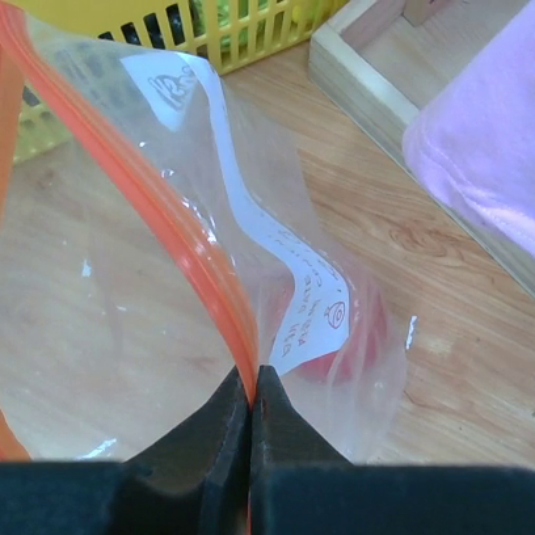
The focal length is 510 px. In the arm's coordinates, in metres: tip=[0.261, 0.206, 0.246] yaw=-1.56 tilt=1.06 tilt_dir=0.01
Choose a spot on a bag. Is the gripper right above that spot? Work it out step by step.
Bag: pixel (151, 256)
Spot straight below the gripper: (254, 378)
Error right in the picture ≈ -0.092 m
Error up in the picture ≈ 0.110 m
Picture right, in the arm's axes = (cos(yaw), sin(yaw)) = (cos(-1.56), sin(-1.56)) = (0.011, -1.000)
Picture up, in the arm's axes = (-sin(yaw), cos(yaw)) = (1.000, 0.011)
Move = error right * picture right + error up * picture up = -0.092 * (0.011, -1.000) + 0.110 * (1.000, 0.011) = (0.109, 0.093) m
Target = tip + move = (0.261, 0.206) + (0.109, 0.093) = (0.370, 0.299) m
Length of the move = sqrt(0.109^2 + 0.093^2) = 0.143 m
Lined up (within 0.02 m)? 0.143 >= 0.02, so no
